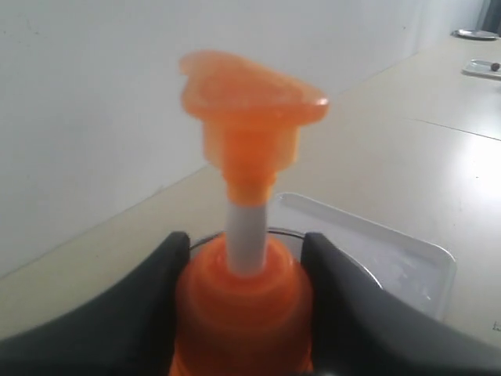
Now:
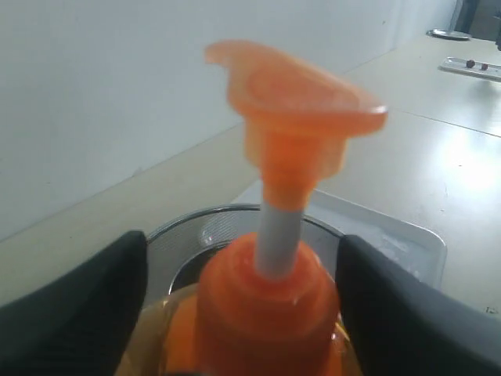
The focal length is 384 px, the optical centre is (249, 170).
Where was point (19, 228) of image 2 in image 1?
[52, 246]
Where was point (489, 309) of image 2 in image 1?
[496, 325]
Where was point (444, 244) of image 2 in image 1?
[454, 259]
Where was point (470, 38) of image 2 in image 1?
[496, 38]
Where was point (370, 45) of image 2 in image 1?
[390, 51]
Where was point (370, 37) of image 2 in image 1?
[390, 44]
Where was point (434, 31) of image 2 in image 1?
[460, 32]
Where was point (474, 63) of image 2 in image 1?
[499, 66]
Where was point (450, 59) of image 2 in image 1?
[474, 62]
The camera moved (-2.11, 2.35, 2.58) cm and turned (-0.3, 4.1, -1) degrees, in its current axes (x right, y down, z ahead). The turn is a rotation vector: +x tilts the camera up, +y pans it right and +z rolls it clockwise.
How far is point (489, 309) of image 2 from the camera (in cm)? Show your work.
Same point in image 1: (496, 325)
Lens distortion: small
Without the rotation = (496, 325) rotated by (0.3, -4.1, 1) degrees = (456, 320)
Disparity in x = 456 - 489 = -33 px
Pixels from centre = 456 - 249 = 207 px
Depth = (focal length * move right - pixels from centre * move ahead) / disparity = (384 * (-2.11) - 207 * 2.58) / (-33) = (-810.24 - 534.06) / (-33) = -1344.3 / (-33) = 40.7 cm
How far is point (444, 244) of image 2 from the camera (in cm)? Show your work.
Same point in image 1: (454, 259)
Lens distortion: small
Without the rotation = (454, 259) rotated by (0.3, -4.1, 1) degrees = (418, 257)
Disparity in x = 418 - 444 = -26 px
Pixels from centre = 418 - 249 = 169 px
Depth = (focal length * move right - pixels from centre * move ahead) / disparity = (384 * (-2.11) - 169 * 2.58) / (-26) = (-810.24 - 436.02) / (-26) = -1246.26 / (-26) = 47.9 cm
